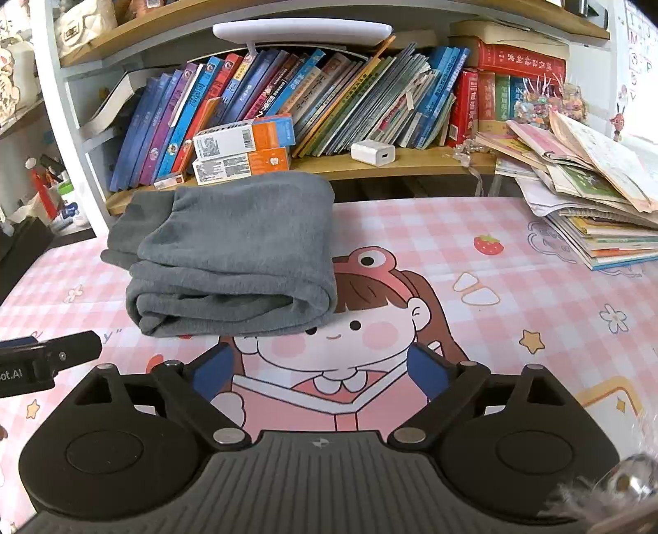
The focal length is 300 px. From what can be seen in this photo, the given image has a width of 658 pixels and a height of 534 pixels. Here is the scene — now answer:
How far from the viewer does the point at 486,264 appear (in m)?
0.29

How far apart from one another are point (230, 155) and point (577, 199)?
463 millimetres

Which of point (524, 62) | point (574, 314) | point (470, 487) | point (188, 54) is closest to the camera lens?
point (470, 487)

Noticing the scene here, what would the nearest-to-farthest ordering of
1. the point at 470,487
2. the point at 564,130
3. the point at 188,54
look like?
the point at 470,487, the point at 564,130, the point at 188,54

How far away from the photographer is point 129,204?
0.28 meters

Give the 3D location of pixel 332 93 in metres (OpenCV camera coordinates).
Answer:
(0.021, -0.270, 0.404)

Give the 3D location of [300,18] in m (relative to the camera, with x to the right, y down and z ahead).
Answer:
(-0.020, -0.286, 0.256)

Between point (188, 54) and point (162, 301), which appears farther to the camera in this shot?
point (188, 54)

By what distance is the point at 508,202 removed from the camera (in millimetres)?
386

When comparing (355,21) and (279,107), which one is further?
(279,107)

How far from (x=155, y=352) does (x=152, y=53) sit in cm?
64.0

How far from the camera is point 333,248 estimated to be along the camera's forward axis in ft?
1.11

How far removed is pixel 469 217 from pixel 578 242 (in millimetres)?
154

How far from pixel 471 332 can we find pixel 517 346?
43mm

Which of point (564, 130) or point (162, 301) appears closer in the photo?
point (162, 301)

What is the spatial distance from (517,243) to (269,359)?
1.001ft

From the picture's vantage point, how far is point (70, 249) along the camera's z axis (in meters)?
0.44

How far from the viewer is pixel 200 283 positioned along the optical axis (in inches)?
8.77

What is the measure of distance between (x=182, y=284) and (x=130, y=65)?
2.047ft

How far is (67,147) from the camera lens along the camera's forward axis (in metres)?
0.34

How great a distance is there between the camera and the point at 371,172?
1.359 ft

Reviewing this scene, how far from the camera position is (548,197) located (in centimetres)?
27.9

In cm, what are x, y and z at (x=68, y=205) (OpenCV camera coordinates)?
(-50.7, -14.0, 46.2)
